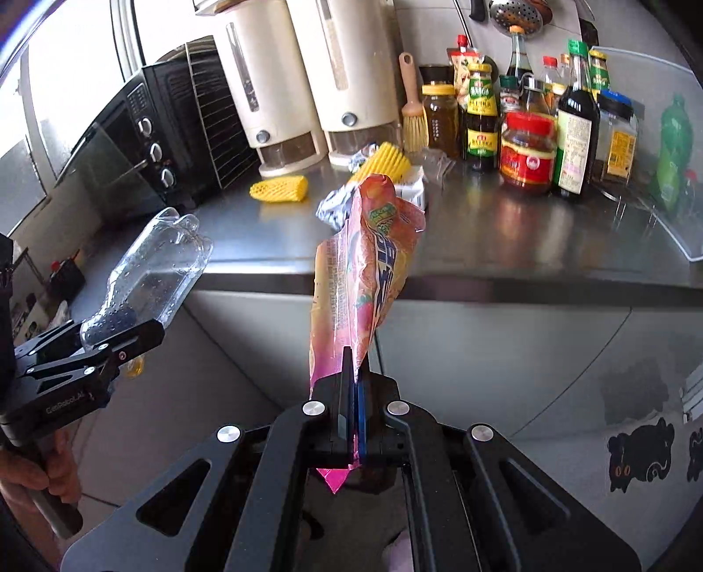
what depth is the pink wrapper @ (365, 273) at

Approx. 119mm

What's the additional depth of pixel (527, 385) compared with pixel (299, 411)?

Approx. 313mm

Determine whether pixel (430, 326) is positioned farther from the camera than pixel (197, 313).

No

